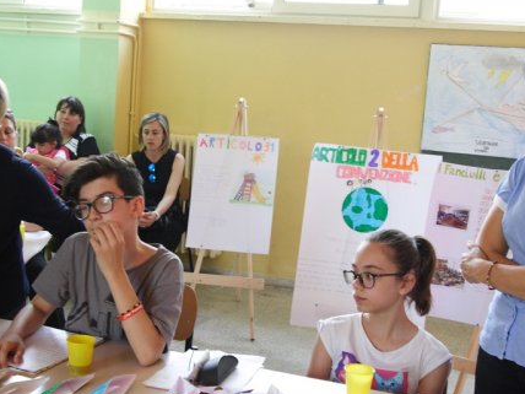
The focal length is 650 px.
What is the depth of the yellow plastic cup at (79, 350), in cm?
158.5
